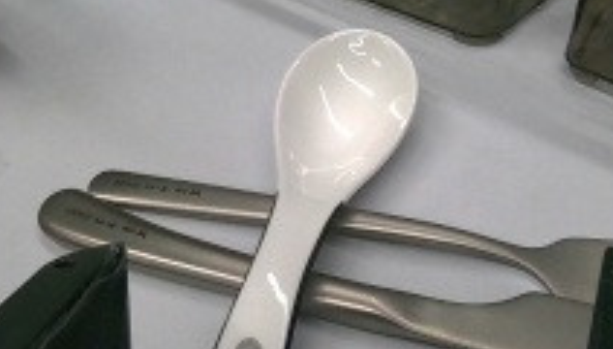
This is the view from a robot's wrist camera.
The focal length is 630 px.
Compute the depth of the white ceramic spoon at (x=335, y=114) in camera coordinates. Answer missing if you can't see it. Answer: From the look of it, the white ceramic spoon at (x=335, y=114) is 189 mm from the camera.
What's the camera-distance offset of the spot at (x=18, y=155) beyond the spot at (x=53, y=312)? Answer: Along the optical axis, the spot at (x=18, y=155) is offset behind the spot at (x=53, y=312) by 143 mm.
